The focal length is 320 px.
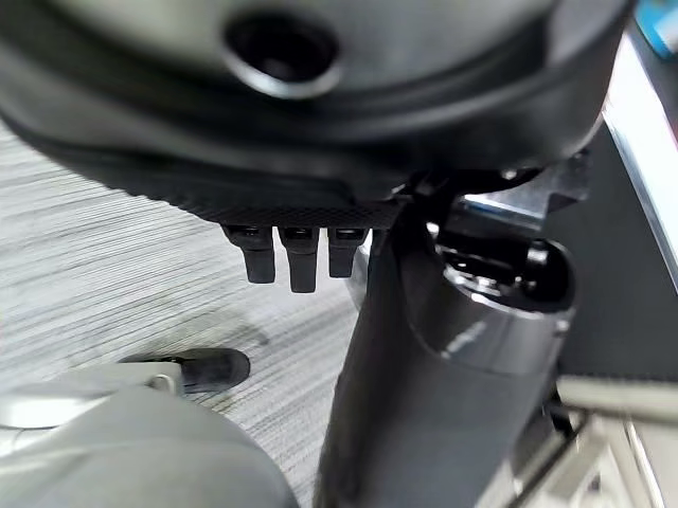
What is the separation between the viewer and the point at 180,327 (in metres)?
0.568

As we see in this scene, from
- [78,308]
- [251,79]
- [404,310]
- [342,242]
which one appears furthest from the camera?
[78,308]

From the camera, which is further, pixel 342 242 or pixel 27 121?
pixel 342 242

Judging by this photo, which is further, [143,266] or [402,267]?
[143,266]

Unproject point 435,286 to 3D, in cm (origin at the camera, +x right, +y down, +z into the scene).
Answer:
(1.6, 0.4, 6.4)

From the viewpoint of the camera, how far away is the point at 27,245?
50.3 cm

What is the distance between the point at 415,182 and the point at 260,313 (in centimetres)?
59.7

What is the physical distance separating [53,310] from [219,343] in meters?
0.254

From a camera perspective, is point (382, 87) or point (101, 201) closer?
point (382, 87)

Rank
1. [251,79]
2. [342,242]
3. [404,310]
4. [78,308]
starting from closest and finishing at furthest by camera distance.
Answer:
[251,79]
[404,310]
[342,242]
[78,308]

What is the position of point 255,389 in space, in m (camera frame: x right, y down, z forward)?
(-0.184, 0.231, 0.600)

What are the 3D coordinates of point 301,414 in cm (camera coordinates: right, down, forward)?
(-10.3, 28.9, 62.7)

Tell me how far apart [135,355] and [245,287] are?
0.680 feet

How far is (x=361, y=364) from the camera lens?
0.084m

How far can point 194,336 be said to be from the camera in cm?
57.7

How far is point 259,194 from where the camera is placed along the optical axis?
6.5 cm

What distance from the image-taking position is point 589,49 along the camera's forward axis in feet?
0.148

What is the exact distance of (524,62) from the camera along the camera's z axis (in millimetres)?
45

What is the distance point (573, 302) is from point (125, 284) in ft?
2.125

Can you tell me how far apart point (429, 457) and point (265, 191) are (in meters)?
0.074

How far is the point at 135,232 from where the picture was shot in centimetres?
56.2

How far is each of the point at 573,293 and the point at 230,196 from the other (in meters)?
0.073

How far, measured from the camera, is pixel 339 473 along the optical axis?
98 millimetres
